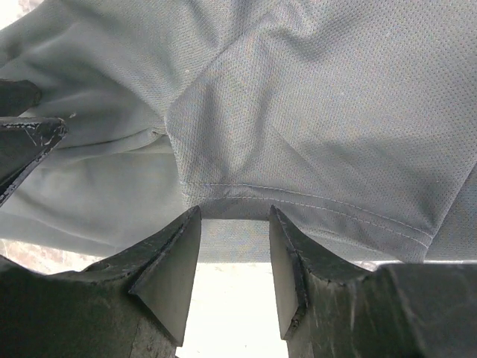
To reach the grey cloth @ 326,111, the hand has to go right.
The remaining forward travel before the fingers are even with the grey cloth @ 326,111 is 38 mm.
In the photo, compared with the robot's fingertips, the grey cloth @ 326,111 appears higher.
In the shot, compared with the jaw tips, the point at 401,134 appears higher.
